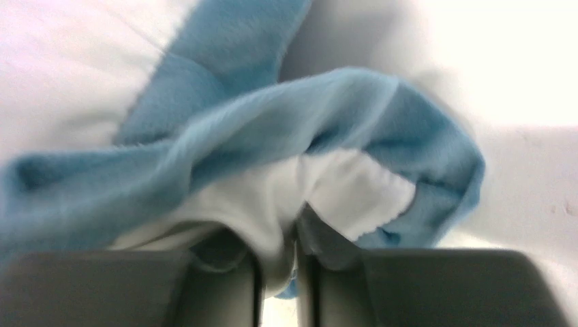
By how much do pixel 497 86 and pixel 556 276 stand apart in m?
0.079

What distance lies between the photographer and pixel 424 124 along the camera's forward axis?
12.5 cm

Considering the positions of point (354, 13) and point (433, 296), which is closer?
point (433, 296)

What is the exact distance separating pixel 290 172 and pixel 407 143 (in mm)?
54

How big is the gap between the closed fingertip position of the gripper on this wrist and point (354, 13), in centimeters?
10.3

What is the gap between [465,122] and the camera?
0.127 m

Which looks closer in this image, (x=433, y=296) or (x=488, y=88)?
(x=433, y=296)

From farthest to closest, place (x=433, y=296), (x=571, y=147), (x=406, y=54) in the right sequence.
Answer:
(x=406, y=54), (x=571, y=147), (x=433, y=296)

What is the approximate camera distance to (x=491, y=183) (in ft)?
0.411

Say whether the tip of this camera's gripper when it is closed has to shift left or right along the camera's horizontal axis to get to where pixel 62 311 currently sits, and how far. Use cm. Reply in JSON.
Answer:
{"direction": "left", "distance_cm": 2.0}

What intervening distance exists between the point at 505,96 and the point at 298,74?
0.367 feet

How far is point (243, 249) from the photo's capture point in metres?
0.080

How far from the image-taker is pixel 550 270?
0.384 feet

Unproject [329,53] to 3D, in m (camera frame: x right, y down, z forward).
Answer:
(0.025, -0.063, 0.170)

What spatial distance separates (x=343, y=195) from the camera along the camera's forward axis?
0.132 m

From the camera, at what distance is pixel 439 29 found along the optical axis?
127 mm

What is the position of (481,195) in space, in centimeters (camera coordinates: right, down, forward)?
(8.6, 1.4, 12.9)

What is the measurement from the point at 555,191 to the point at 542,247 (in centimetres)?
2.4

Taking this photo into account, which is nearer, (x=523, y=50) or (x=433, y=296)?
(x=433, y=296)

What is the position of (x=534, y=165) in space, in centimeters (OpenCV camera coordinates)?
(9.6, 0.1, 11.3)

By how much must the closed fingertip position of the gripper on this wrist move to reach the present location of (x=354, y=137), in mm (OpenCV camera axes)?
(32, -29, -22)

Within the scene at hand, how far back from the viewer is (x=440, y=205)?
0.131 meters

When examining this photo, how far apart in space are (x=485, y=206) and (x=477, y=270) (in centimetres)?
11.7

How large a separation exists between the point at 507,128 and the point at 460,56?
35 millimetres

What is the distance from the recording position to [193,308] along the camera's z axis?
0.127 feet

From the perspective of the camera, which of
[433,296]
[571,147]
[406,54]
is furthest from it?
[406,54]
